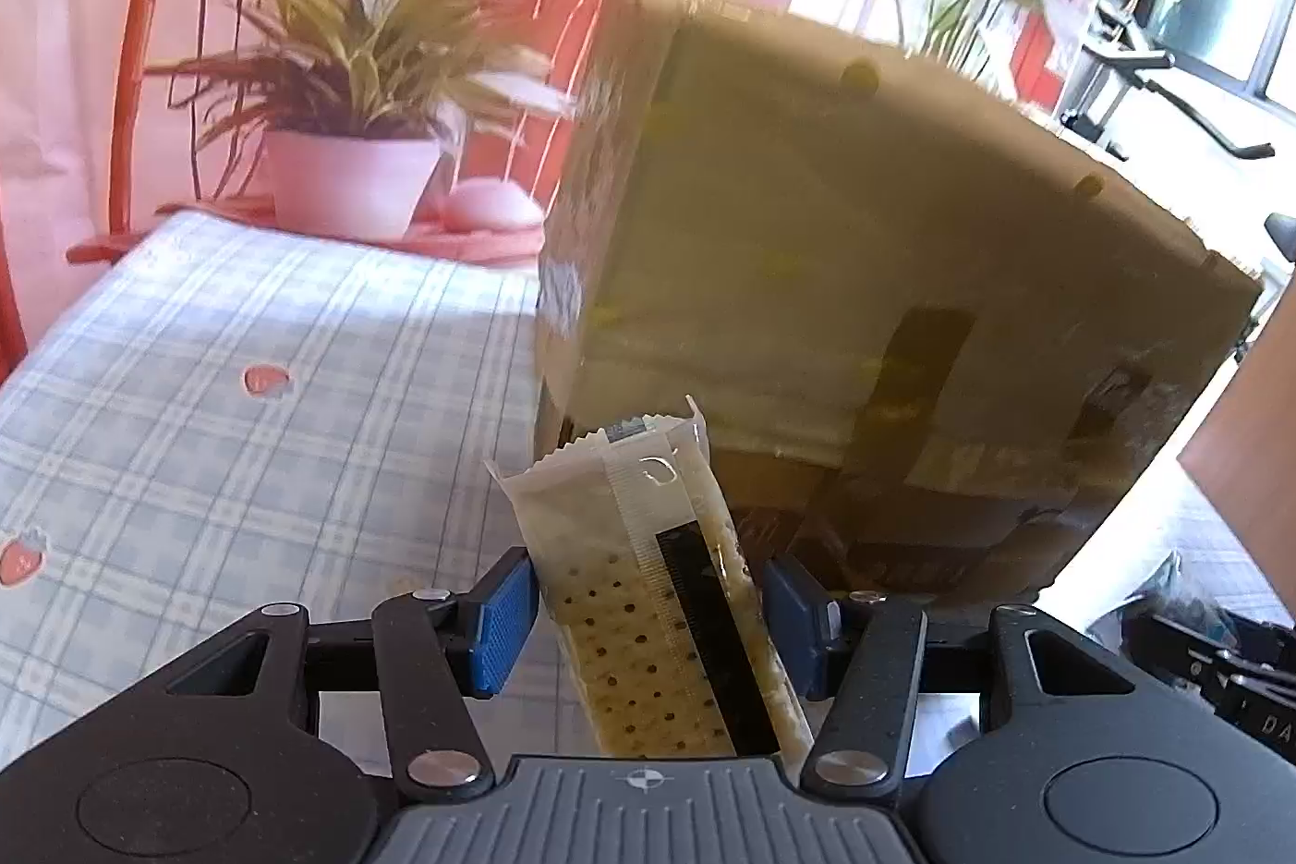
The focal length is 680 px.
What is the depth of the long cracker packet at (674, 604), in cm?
13.4
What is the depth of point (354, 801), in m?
0.05
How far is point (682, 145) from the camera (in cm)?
16.6
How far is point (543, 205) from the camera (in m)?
0.56
